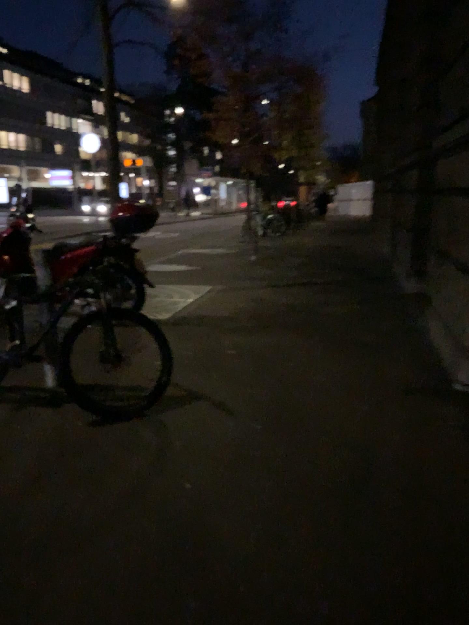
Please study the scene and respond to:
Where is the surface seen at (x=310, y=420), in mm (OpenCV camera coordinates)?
(443, 660, 3025)

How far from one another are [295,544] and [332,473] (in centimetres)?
54

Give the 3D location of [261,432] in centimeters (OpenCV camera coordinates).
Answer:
(15, 70, 288)

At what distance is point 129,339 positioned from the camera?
4.18 m

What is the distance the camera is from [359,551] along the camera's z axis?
1.93 m

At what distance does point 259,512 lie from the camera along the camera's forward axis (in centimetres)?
217

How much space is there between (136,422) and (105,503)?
786 mm

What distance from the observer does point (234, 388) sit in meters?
3.51

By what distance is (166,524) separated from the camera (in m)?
2.08

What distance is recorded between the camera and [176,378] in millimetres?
3705

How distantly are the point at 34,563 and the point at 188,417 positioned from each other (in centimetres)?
129

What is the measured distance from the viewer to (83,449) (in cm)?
268

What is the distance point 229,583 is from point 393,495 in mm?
871

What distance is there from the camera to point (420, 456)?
8.51 ft

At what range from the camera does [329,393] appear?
134 inches

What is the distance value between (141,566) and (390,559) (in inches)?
35.3

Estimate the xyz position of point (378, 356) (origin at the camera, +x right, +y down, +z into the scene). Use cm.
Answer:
(114, 40, 413)

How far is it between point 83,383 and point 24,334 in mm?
505
